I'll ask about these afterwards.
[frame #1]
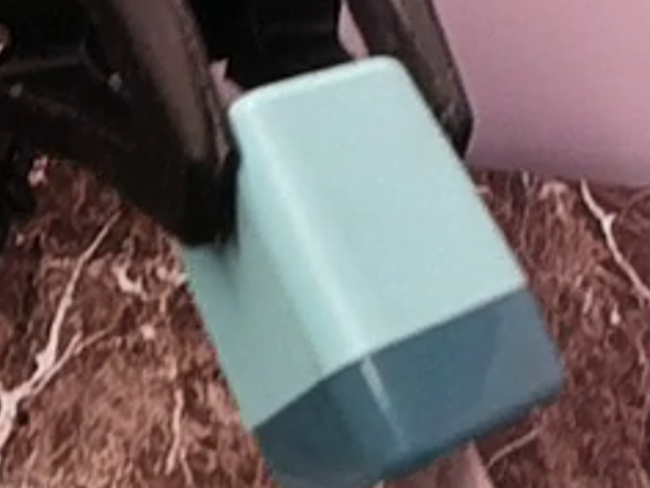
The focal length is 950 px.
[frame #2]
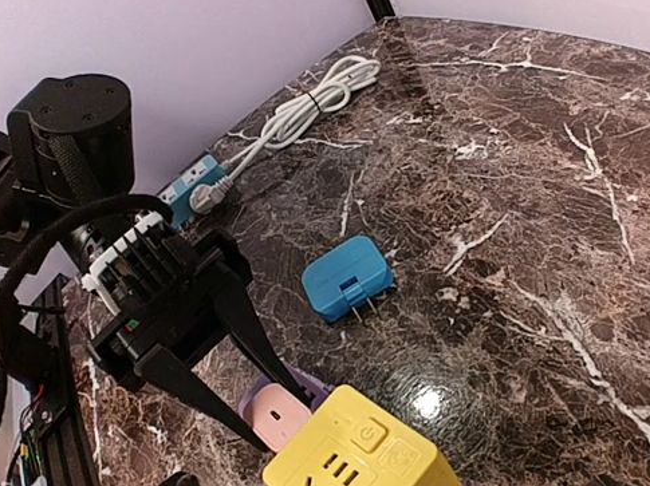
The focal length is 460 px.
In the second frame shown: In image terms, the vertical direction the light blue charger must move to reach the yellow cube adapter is down.
